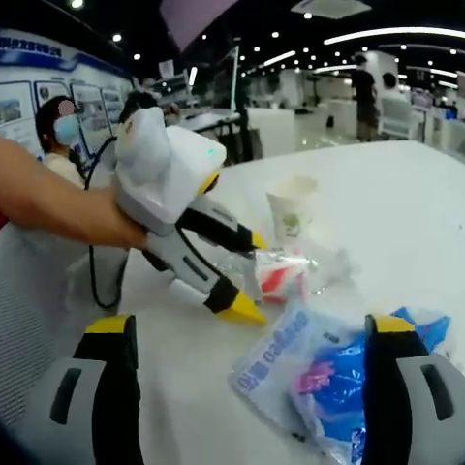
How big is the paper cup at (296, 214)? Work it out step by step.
Actual size ≈ 8.4 cm
Endpoints: (289, 177), (301, 235)
Size in pixels = √((301 − 289)² + (235 − 177)²) = 59 px
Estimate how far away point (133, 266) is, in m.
0.296
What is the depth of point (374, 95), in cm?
224.5
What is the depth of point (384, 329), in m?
0.071
